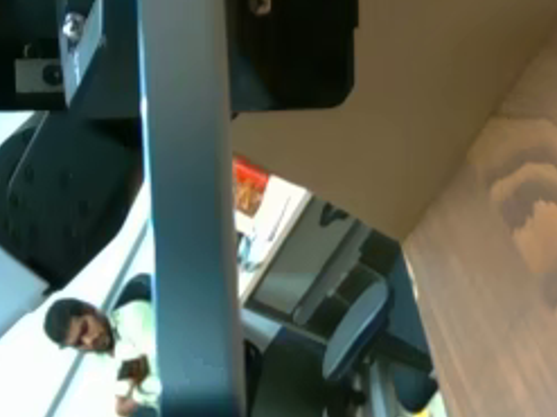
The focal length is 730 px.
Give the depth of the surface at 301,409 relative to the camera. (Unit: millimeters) 2626 millimeters
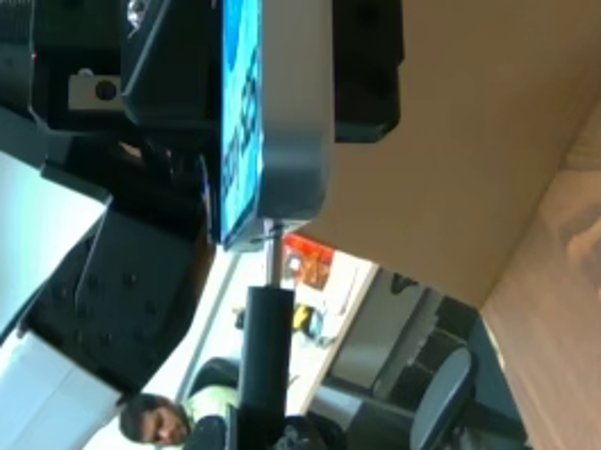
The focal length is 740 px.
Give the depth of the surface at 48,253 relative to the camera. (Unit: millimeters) 2364 millimeters
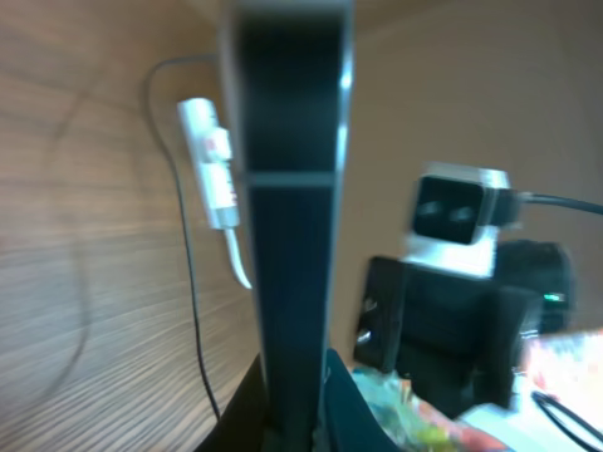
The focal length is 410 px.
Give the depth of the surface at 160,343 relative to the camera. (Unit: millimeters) 459 millimeters
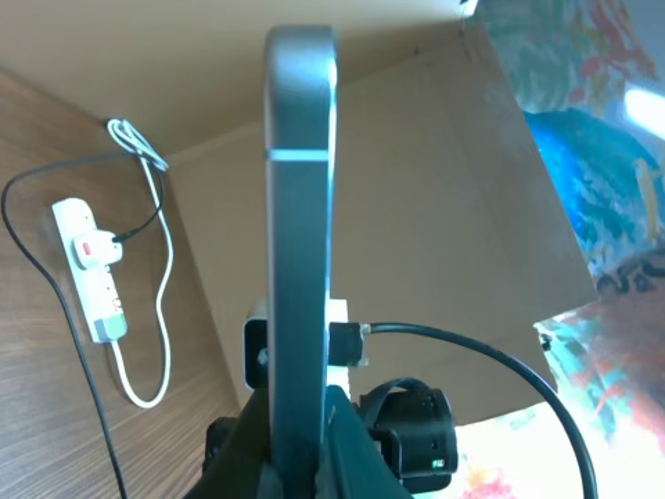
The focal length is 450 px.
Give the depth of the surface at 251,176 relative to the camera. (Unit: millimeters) 1003 millimeters
